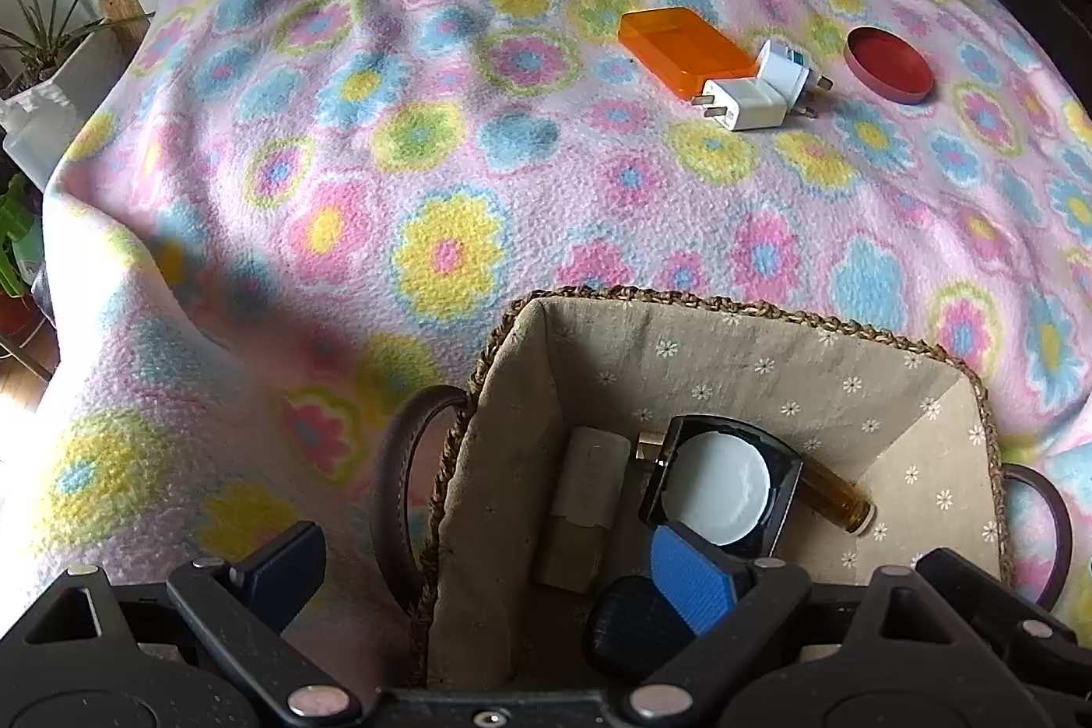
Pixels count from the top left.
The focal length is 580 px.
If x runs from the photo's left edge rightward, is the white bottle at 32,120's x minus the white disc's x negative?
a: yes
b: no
a

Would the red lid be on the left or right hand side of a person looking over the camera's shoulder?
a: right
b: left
a

